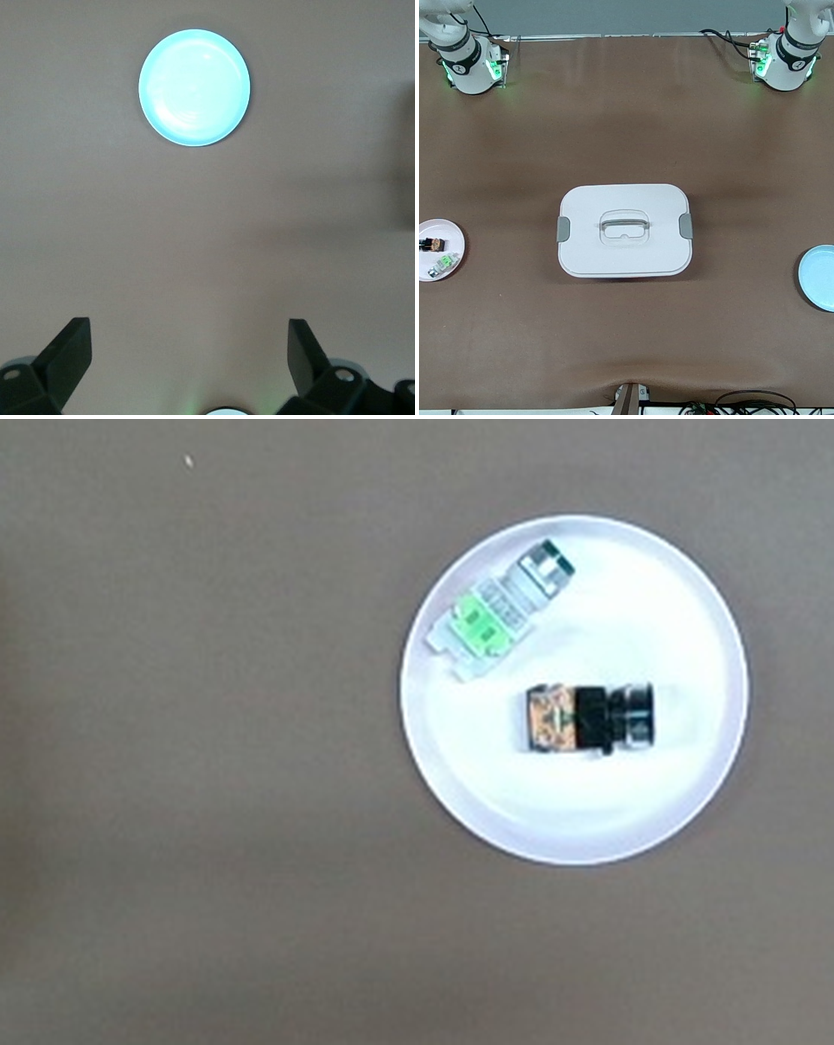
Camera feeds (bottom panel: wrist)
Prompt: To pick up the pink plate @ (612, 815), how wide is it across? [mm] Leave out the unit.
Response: 185

